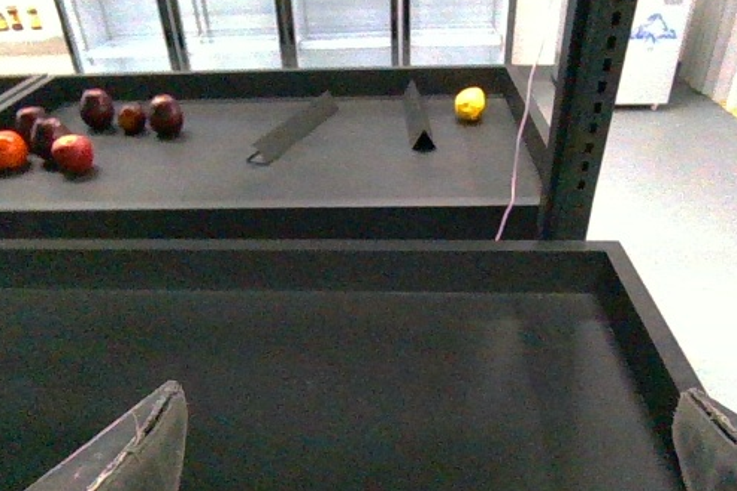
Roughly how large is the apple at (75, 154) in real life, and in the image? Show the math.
True size: about 7.8 cm
Opposite edges: (51, 154), (93, 154)
Size in pixels = 93 - 51 = 42 px
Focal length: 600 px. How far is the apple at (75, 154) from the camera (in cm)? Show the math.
Distance = focal length * true size / size in pixels = 600 * 7.8 / 42 = 111.4 cm
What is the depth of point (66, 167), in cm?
116.7
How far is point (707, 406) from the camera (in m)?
0.091
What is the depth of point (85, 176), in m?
1.163
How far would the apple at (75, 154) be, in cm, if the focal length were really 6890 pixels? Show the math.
Distance = focal length * true size / size in pixels = 6890 * 7.8 / 42 = 1279.6 cm
